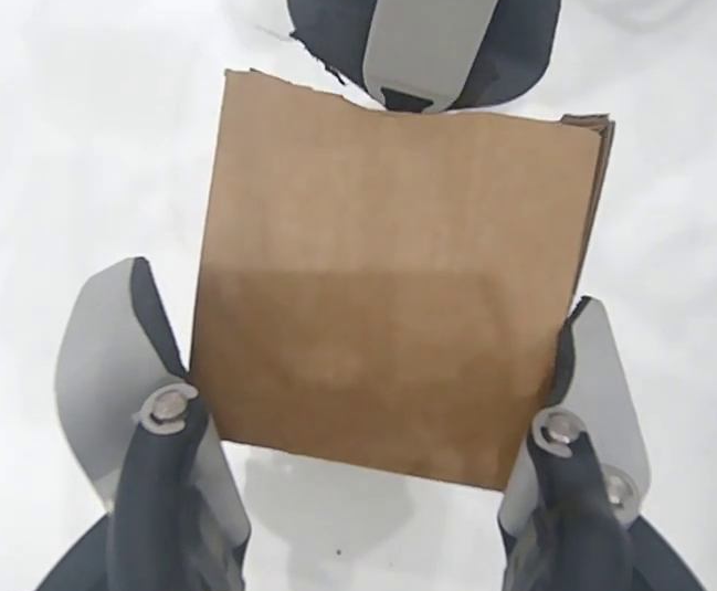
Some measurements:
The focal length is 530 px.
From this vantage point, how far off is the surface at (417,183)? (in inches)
It's 4.3 in away.

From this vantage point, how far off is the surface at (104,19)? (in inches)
It's 9.1 in away.

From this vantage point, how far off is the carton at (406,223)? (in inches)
It's 4.3 in away.

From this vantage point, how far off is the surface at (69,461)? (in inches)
It's 7.5 in away.

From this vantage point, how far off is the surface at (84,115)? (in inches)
It's 8.7 in away.

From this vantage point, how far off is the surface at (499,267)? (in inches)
It's 4.2 in away.

